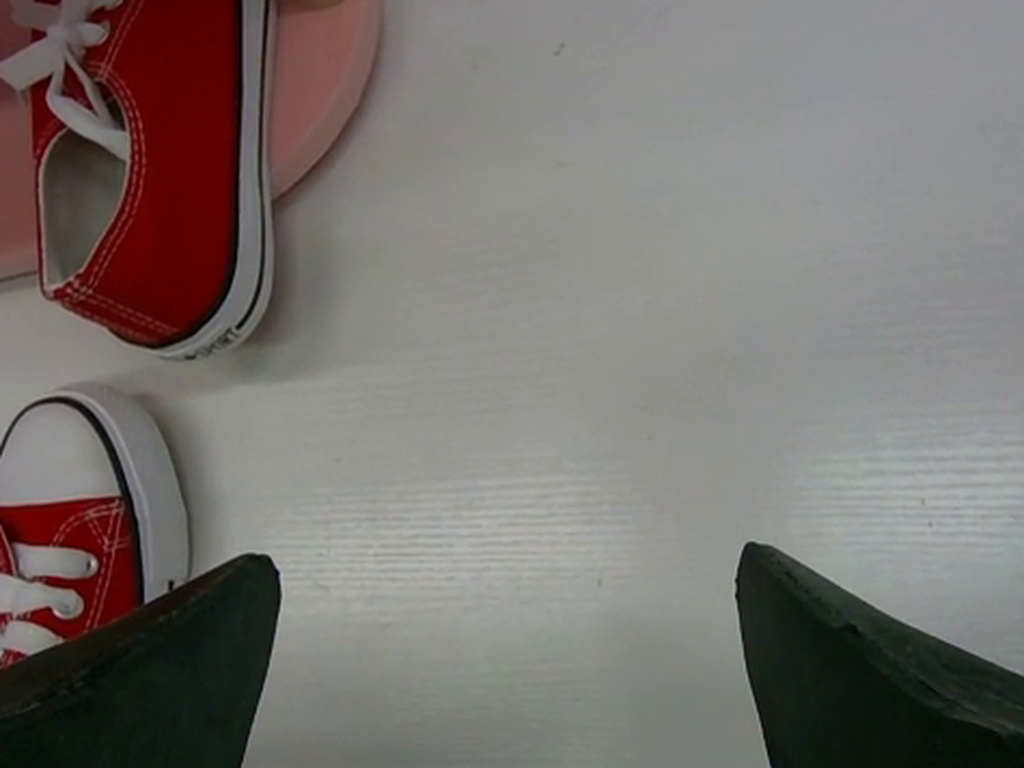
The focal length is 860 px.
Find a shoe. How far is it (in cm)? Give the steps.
Pixel: (145, 65)
Edges: (34, 145), (267, 148)
Span in the image = √((267 − 34)² + (148 − 145)²) = 233 px
Physical span ≈ 8.0 cm
Depth = focal length × physical span ÷ span in the image = 860 × 8.0 ÷ 233 = 29.5 cm
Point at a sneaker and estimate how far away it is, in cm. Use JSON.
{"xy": [82, 518], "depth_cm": 33.5}
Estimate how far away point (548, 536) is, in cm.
31.8
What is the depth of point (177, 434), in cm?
36.5
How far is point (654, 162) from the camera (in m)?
0.329
